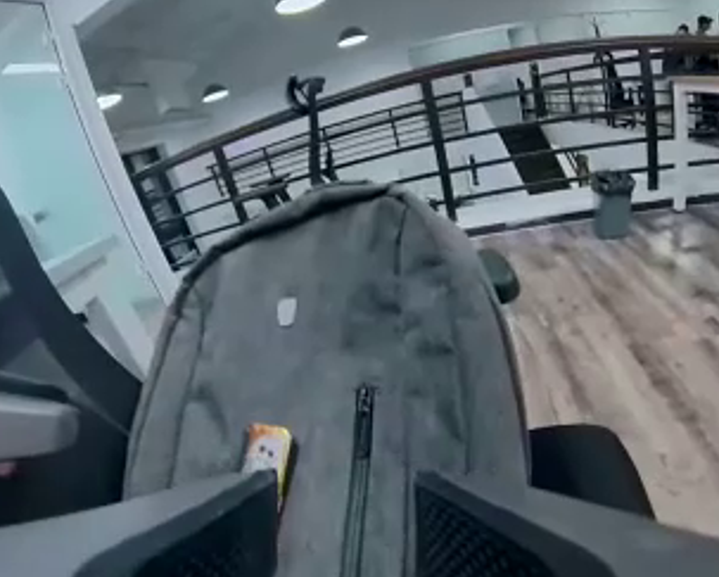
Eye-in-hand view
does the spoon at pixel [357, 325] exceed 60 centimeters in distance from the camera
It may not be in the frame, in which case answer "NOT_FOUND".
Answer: NOT_FOUND
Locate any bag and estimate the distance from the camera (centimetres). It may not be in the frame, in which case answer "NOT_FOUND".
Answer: [335, 352], 25 centimeters
